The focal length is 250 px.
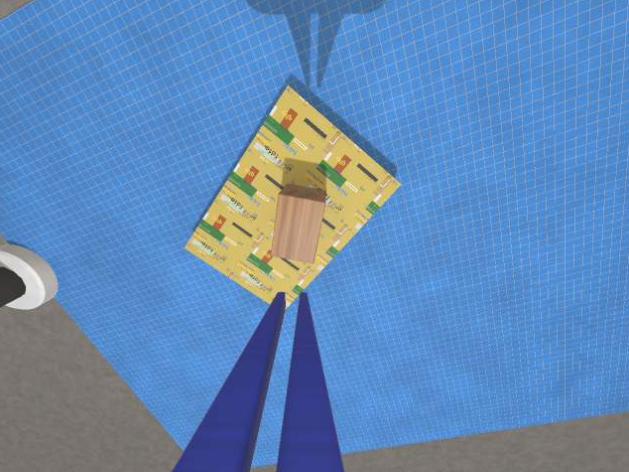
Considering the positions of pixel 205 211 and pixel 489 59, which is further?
pixel 205 211

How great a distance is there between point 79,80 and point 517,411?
0.715 m

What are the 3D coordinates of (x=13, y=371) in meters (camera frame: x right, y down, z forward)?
(-2.125, 0.951, 1.732)

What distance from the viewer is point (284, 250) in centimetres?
21.9

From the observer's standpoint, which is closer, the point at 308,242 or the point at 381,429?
the point at 308,242

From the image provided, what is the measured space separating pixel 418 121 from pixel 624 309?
0.359m

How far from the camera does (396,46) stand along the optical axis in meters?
0.225

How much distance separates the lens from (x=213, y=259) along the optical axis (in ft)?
0.931

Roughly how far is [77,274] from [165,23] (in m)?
0.327

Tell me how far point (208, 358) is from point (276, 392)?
121 mm

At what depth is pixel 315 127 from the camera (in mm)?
228

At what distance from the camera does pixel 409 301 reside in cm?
32.4

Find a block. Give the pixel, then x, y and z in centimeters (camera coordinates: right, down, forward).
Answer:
(298, 223), at (-1.4, -1.1, 20.9)

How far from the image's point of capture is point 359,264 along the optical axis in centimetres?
30.8

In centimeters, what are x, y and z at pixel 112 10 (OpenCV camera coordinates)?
(-18.5, -20.6, 22.5)

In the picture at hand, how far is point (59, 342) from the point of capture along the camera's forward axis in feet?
5.274

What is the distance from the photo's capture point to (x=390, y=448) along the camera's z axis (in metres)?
1.841

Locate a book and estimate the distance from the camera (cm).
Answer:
(256, 187), 25.1 cm
